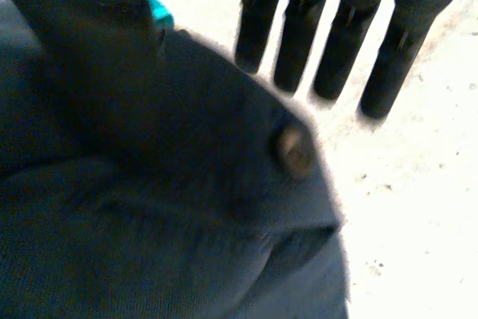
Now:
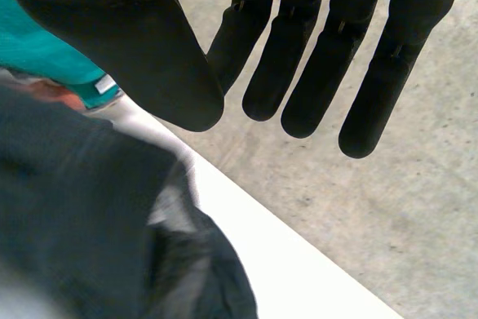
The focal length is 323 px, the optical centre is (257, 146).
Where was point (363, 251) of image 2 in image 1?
out of view
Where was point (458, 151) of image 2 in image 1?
out of view
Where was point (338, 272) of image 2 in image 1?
out of view
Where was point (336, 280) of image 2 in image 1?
out of view
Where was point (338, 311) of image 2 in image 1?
out of view
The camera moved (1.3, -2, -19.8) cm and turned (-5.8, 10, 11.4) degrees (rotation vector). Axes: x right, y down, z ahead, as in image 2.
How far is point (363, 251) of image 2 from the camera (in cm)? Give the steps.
Match in image 1: out of view, so can't triangulate
Estimated depth ≈ 69.0 cm
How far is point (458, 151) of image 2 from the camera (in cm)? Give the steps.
Match in image 1: out of view, so can't triangulate
Estimated depth ≈ 62.7 cm
